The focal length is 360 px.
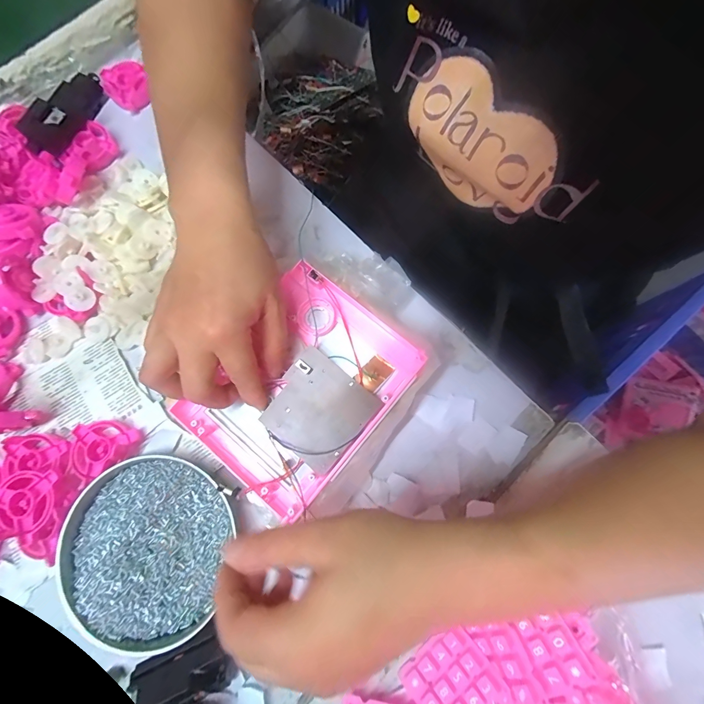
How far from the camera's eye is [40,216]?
34.5 centimetres

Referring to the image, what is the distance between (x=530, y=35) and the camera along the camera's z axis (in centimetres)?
17.0

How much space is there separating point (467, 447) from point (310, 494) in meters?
0.139

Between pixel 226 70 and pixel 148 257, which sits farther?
pixel 148 257

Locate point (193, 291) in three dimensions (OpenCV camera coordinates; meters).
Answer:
(-0.100, -0.038, 0.227)

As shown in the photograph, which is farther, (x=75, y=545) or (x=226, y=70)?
(x=75, y=545)

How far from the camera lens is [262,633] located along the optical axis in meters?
0.164

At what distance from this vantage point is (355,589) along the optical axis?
0.162m

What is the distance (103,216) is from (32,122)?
119mm

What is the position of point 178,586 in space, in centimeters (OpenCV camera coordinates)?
(-13.4, 18.1, 27.5)

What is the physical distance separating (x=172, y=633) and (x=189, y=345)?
22.4 centimetres

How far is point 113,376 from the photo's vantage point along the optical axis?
1.069 feet

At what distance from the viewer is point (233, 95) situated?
24.4 centimetres

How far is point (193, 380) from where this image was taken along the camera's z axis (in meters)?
0.239

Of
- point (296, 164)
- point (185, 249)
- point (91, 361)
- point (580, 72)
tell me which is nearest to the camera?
point (580, 72)

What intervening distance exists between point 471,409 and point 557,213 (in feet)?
0.566

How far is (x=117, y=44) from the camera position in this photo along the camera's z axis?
0.399 meters

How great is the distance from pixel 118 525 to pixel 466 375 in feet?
1.022

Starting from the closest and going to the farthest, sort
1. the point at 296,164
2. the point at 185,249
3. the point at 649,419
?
the point at 185,249 < the point at 296,164 < the point at 649,419

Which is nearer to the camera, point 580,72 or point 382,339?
point 580,72

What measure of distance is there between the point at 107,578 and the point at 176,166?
0.300 meters

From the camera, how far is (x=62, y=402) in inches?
12.69

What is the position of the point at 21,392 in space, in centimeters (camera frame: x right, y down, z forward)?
(-30.2, 3.7, 32.6)
